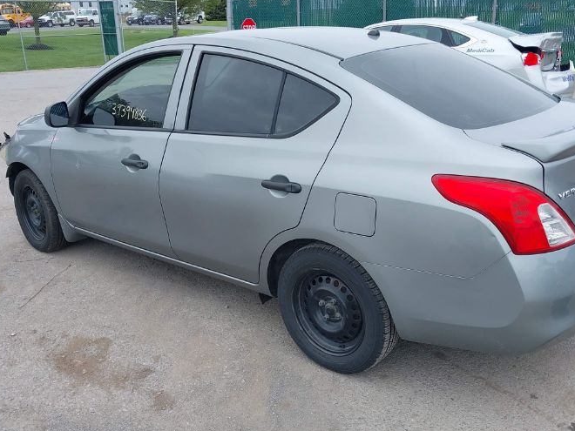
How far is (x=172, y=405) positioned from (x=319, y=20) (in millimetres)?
16075

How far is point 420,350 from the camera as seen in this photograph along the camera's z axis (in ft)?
10.6

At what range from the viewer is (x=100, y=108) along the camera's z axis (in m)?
4.07

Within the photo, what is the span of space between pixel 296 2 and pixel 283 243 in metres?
16.1

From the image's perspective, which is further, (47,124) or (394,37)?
(47,124)

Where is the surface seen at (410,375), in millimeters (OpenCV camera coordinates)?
(626, 814, 3032)

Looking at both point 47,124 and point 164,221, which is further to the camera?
point 47,124

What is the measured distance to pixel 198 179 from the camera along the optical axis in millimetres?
3324

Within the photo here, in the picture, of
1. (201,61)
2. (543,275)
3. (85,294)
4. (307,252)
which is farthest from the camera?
(85,294)

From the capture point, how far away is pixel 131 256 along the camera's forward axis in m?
4.72

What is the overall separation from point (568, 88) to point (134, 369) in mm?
7771

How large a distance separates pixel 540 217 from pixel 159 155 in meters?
2.15

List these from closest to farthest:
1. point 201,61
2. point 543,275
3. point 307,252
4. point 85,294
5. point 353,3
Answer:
point 543,275 → point 307,252 → point 201,61 → point 85,294 → point 353,3

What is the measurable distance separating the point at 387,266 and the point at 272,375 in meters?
0.94

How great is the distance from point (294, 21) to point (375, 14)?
2.75 metres

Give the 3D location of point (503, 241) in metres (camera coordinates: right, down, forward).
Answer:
(0.85, 0.10, 2.33)

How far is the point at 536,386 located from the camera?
9.47 ft

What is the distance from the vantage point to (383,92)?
9.16 feet

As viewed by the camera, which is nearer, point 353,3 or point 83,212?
point 83,212

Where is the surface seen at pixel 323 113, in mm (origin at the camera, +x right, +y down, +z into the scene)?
(176, -493, 2911)

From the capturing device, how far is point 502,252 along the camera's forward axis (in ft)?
7.64

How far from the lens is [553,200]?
236 cm

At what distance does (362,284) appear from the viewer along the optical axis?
273 centimetres
